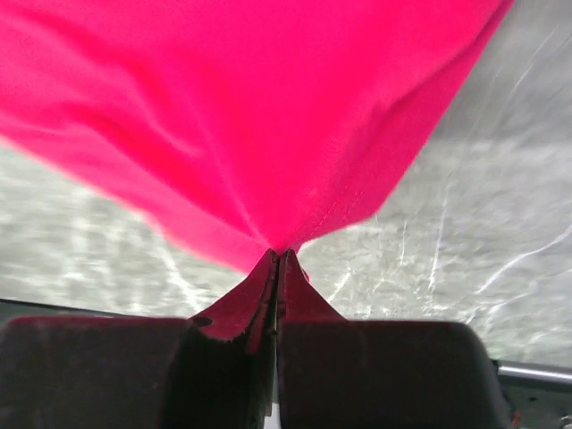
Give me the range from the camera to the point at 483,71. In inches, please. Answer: 6.7 in
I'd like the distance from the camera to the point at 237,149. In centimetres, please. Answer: 20.6 cm
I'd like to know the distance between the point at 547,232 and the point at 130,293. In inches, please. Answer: 13.1 in
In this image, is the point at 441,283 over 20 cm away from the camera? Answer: yep
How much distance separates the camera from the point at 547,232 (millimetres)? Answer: 218 mm
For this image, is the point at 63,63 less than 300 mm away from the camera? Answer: yep
